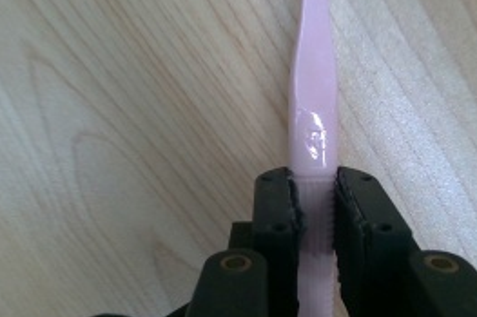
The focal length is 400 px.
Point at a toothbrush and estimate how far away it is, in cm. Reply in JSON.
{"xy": [312, 104], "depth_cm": 9.5}
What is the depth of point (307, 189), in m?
0.099
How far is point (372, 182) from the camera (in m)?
0.094
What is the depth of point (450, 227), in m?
0.126
